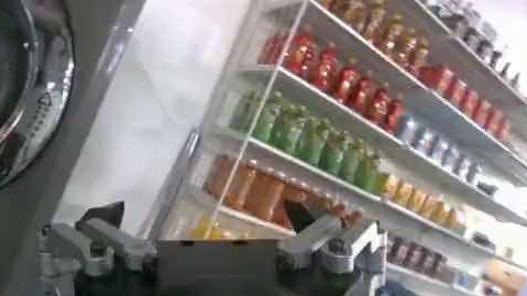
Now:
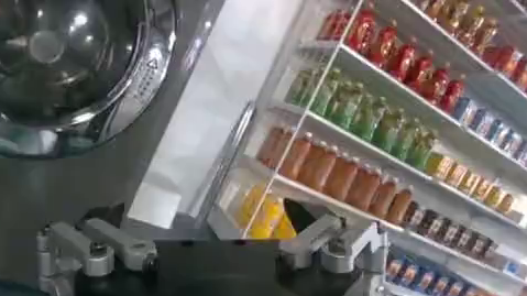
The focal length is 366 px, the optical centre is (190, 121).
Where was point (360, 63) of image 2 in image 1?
[300, 86]
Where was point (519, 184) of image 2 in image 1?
[461, 198]
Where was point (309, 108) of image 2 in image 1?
[251, 134]
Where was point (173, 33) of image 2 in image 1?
[71, 59]
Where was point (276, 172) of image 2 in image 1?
[221, 202]
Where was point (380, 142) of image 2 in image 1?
[326, 165]
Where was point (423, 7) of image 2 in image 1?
[358, 29]
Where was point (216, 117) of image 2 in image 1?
[157, 145]
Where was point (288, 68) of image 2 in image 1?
[230, 93]
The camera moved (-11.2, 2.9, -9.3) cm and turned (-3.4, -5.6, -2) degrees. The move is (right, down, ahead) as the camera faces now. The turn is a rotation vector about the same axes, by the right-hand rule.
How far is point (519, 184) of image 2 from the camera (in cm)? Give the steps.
Match in image 1: (461, 198)
Lens distortion: too large to triangulate
Depth ≈ 234.8 cm
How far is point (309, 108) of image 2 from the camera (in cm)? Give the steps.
Match in image 1: (251, 134)
Lens distortion: small
With the camera's turn undone = (251, 134) rotated by (3.4, 5.6, 2) degrees = (288, 115)
Parallax in x = 288 - 309 = -21 px
Pixels from centre = 288 - 190 = 98 px
Depth = (focal length × move right - pixels from centre × move ahead) / parallax = (366 × (-11.2) - 98 × (-9.3)) / (-21) = (-4099.2 - (-911.4)) / (-21) = -3187.8 / (-21) = 151.8 cm
